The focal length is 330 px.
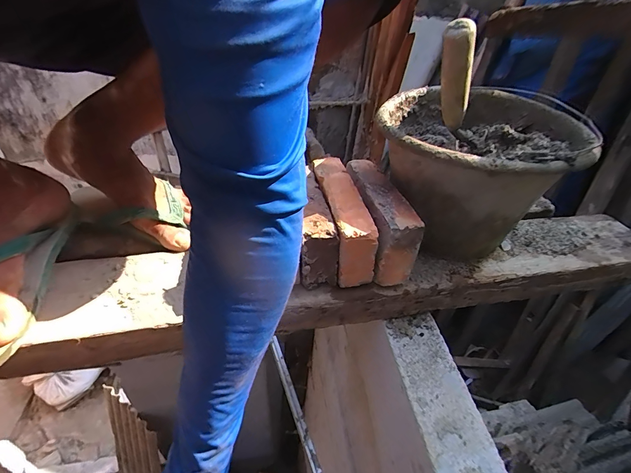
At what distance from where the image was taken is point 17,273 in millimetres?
345

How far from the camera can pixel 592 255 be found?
0.494m

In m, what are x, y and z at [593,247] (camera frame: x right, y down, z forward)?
(0.434, 0.016, 0.512)

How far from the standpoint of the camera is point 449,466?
323 millimetres

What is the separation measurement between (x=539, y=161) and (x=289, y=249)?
26.6cm

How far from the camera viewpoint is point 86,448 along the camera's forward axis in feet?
6.085

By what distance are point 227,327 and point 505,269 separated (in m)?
0.394

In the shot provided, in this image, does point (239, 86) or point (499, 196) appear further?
point (499, 196)

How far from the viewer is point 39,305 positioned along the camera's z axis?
1.163 feet

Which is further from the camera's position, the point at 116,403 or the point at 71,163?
the point at 116,403

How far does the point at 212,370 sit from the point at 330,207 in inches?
8.57

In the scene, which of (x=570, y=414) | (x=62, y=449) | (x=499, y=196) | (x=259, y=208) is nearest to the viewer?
(x=259, y=208)

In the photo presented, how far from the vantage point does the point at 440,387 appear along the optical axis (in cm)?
38.3

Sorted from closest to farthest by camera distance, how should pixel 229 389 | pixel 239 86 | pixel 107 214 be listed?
pixel 239 86, pixel 229 389, pixel 107 214

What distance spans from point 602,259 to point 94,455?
2.444 meters

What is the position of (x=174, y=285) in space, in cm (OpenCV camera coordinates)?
(-17.1, 6.0, 39.6)

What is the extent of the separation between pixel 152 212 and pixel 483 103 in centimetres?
48.0

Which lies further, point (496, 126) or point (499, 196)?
point (496, 126)

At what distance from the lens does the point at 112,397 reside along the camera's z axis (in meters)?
1.431

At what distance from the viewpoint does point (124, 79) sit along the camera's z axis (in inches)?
14.43

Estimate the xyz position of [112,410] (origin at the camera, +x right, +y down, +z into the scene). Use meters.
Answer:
(-0.888, 0.761, 1.436)

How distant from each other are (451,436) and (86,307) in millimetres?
420

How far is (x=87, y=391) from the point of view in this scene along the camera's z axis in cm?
207.0
